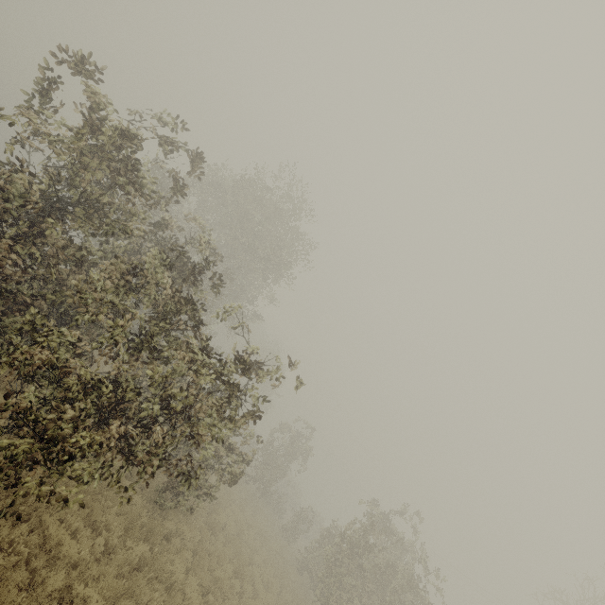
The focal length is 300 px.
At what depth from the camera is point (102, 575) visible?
5723 millimetres

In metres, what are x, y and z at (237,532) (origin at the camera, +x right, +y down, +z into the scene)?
(-3.31, 11.78, 15.48)

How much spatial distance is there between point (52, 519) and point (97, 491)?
224 cm

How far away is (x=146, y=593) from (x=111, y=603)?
1724 mm

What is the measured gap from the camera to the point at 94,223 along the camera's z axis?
7258mm

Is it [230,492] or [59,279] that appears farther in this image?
[230,492]

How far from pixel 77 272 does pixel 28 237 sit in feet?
6.19

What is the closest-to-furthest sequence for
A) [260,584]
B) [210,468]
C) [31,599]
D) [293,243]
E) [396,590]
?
[31,599] → [210,468] → [260,584] → [396,590] → [293,243]

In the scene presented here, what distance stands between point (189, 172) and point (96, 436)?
6.90m

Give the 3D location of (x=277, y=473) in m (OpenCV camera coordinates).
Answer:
(-2.09, 14.21, 25.19)

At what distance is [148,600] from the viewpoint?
277 inches

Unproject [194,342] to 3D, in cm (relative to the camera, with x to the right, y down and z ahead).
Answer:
(-226, 84, 631)

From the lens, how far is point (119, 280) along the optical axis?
6.40 meters

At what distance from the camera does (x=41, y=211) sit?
23.5ft

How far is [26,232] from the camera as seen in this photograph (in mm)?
6715

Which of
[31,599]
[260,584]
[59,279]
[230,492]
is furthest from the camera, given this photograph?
[230,492]

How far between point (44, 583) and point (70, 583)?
1.28 feet

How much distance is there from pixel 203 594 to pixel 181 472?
260 inches

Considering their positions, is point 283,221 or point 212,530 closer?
point 212,530

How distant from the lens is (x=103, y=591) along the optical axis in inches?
228

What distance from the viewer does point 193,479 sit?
6.23 metres

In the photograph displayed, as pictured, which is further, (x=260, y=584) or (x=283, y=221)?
(x=283, y=221)

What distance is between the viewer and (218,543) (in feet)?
40.9
